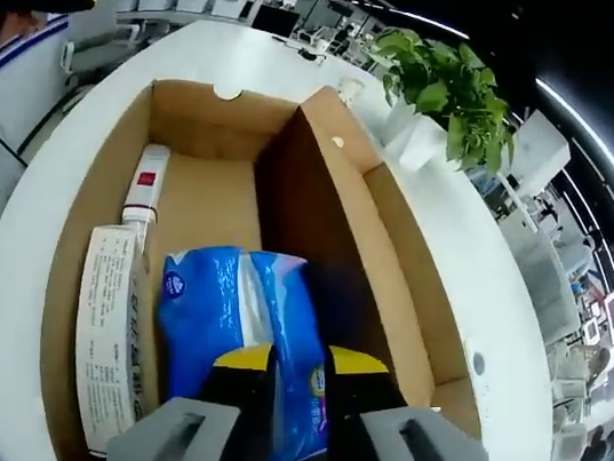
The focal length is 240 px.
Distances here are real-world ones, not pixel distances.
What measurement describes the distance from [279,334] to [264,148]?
0.205 metres

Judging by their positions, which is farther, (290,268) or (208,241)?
(208,241)

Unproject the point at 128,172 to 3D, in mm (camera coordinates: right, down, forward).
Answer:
(-143, -48, 151)

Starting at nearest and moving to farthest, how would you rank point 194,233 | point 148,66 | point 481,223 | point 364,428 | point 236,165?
1. point 364,428
2. point 194,233
3. point 236,165
4. point 148,66
5. point 481,223

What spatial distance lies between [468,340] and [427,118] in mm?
404

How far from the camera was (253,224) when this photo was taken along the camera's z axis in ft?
0.728

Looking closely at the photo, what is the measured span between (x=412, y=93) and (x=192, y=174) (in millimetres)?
421

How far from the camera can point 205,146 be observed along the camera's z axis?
230 mm

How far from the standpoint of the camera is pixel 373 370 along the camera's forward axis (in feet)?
0.275

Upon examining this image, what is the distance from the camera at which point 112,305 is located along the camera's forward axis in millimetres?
80

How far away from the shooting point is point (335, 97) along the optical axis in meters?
0.231

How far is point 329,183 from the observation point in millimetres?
167

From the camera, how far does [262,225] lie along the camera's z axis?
0.226 metres

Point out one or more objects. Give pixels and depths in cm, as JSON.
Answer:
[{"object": "red label", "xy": [148, 180], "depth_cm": 16.3}, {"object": "long white printed carton", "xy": [108, 334], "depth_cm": 7.2}, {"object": "blue soft packet", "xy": [223, 317], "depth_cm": 10.8}]

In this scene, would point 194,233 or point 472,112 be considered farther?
point 472,112

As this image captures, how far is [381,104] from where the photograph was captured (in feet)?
2.622

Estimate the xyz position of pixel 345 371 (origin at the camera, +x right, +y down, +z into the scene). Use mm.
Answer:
(16, 56, 84)

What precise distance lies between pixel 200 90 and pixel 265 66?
0.481 m
